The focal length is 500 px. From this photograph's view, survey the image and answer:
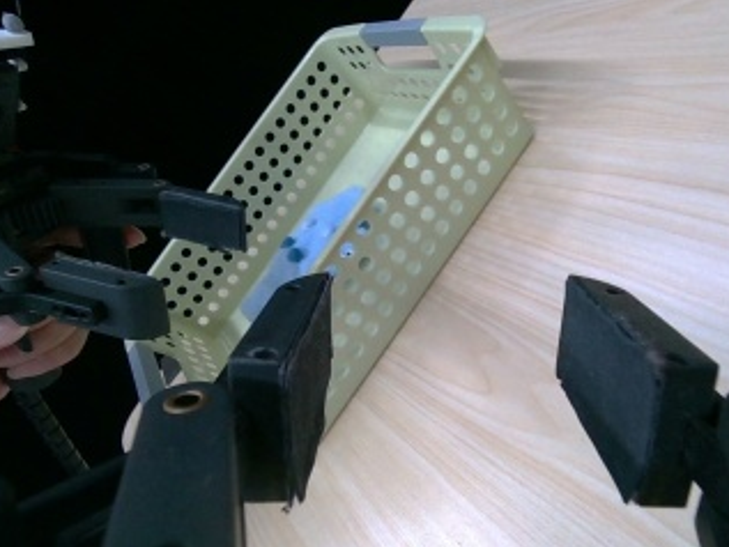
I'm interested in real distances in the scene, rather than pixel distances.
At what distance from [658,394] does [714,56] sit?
27.2 centimetres

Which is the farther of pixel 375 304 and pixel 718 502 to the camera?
pixel 375 304

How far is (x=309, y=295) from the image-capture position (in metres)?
0.09

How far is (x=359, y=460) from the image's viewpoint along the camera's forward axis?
0.942 feet

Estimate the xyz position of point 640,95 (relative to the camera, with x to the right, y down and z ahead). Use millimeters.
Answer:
(158, -102, 274)

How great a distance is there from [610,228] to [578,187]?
3.7cm

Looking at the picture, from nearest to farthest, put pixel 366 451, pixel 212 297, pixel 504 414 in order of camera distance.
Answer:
pixel 504 414 < pixel 366 451 < pixel 212 297

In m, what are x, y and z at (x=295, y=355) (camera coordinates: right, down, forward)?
(-0.010, 0.012, 0.073)

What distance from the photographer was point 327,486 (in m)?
0.29

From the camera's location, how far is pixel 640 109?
27.0 cm

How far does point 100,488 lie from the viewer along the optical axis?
64mm

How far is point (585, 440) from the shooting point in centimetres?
20.8

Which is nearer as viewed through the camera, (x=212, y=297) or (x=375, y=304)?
(x=375, y=304)

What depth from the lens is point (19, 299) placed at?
0.561 feet

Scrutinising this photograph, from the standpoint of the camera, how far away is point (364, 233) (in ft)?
0.88

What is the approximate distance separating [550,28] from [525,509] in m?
0.33

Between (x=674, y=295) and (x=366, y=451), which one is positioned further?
(x=366, y=451)

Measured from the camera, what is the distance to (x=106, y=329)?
17.5 centimetres

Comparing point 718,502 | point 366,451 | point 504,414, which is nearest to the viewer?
point 718,502

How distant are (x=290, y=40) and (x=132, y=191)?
0.54m

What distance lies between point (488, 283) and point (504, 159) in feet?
0.27

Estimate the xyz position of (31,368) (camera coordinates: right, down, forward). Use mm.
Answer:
(-164, 47, 257)

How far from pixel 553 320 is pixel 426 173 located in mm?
107
